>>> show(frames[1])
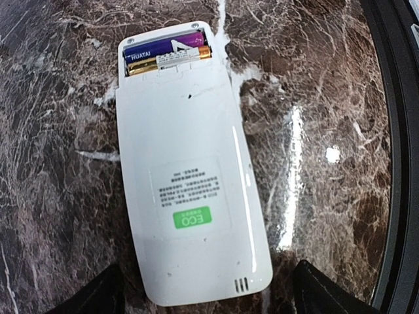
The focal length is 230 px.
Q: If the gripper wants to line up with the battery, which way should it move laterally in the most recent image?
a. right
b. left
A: b
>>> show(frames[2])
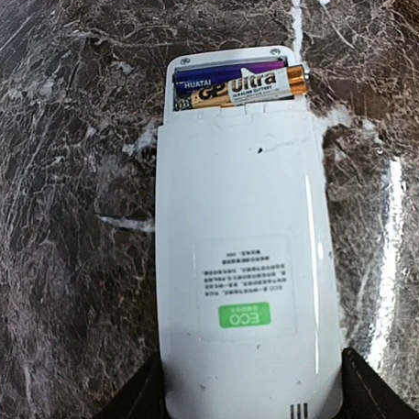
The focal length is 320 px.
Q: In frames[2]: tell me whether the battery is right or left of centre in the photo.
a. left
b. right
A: b
